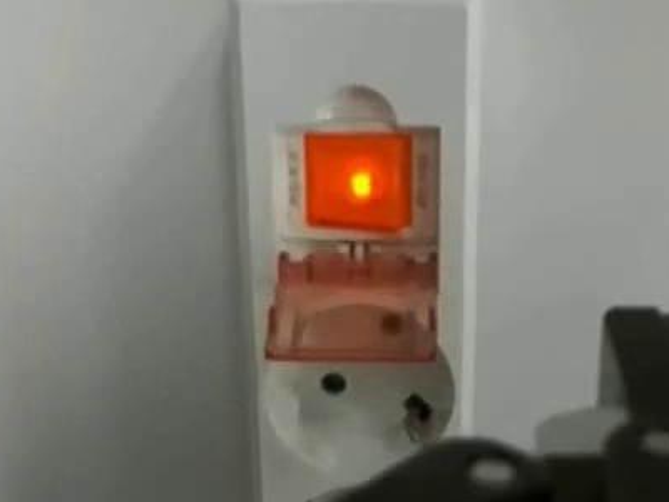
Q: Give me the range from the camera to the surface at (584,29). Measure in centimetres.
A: The surface at (584,29) sits about 27 cm away.
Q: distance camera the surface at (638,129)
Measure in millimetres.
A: It's 281 mm away.
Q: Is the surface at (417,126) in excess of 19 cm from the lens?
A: yes
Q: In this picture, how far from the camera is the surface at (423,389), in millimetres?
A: Close to 270 mm.
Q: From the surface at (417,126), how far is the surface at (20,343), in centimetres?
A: roughly 12 cm
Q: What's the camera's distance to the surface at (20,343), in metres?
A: 0.31 m or so.
